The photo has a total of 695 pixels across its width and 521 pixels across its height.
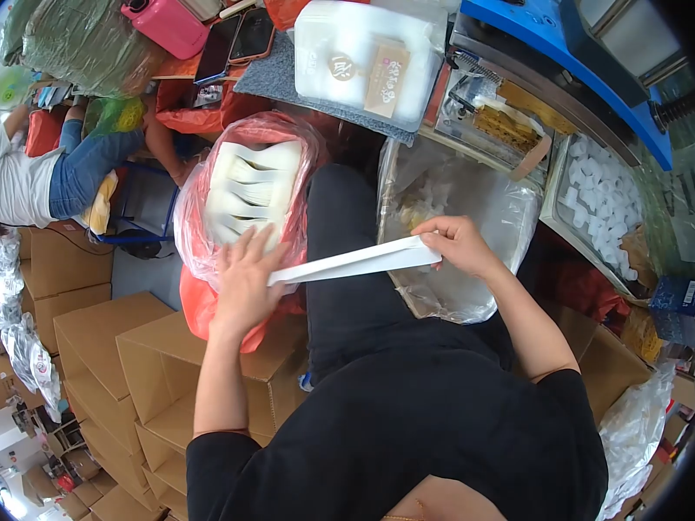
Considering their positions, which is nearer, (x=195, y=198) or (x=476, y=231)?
(x=476, y=231)

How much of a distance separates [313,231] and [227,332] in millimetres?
213

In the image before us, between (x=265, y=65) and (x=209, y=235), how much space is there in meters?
0.32

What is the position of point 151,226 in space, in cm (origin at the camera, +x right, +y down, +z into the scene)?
(-104.1, -17.7, 113.7)

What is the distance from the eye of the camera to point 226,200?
47.9 cm

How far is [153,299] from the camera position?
3.866 feet

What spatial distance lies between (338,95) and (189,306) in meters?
0.49

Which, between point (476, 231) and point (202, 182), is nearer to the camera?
point (476, 231)

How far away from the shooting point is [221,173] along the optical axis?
1.546ft

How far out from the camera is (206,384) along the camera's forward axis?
293mm

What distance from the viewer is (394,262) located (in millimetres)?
382

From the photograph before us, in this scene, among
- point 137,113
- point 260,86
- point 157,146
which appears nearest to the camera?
point 260,86

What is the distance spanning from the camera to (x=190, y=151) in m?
1.08

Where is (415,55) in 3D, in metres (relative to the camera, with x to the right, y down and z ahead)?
(0.093, -0.260, 0.259)

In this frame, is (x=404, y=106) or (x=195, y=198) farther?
(x=195, y=198)

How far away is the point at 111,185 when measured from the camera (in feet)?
2.07

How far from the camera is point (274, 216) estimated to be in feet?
1.58

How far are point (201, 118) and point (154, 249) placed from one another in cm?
73.9

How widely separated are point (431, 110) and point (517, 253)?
28.1 centimetres

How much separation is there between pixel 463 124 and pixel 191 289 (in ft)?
1.90

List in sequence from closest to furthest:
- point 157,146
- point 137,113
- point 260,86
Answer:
point 260,86, point 137,113, point 157,146

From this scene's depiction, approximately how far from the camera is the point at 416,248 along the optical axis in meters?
0.38

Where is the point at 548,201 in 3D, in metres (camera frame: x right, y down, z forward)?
(0.283, -0.079, 0.288)
